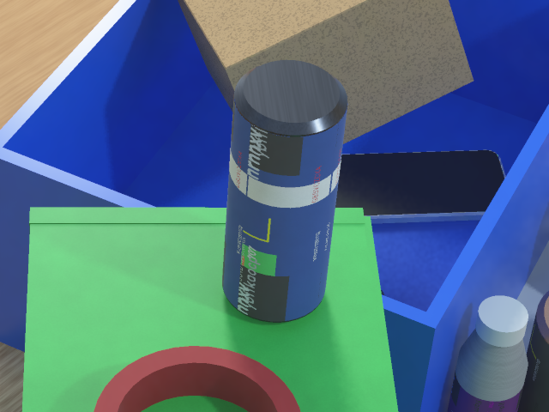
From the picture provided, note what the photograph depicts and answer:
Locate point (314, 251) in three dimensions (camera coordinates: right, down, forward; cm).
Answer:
(1.9, 2.2, 91.0)

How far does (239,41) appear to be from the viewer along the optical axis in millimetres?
1186

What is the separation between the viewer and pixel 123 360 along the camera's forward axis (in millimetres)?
916

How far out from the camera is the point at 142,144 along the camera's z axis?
1.360 m

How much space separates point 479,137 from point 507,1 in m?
0.110

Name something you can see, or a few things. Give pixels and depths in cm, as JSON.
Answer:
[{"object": "bottle", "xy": [492, 360], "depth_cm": 111.8}, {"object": "phone", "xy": [419, 184], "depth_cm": 137.3}]

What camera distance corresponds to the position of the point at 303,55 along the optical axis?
118.3 centimetres

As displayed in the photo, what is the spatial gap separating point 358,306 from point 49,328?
15.7cm

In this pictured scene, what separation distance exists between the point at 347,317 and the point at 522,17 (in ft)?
1.655

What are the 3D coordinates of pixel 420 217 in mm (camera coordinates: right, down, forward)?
(106, 8, 1351)

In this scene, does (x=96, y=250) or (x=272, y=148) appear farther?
(x=96, y=250)

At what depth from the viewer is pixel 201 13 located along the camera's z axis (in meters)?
1.223

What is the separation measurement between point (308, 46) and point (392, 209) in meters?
0.211

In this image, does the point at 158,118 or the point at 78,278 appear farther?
the point at 158,118

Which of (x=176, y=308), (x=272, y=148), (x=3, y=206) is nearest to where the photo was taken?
(x=272, y=148)

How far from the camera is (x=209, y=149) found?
4.588ft

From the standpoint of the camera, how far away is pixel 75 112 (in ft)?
4.016

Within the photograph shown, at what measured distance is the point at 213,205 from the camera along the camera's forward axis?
135.5 cm
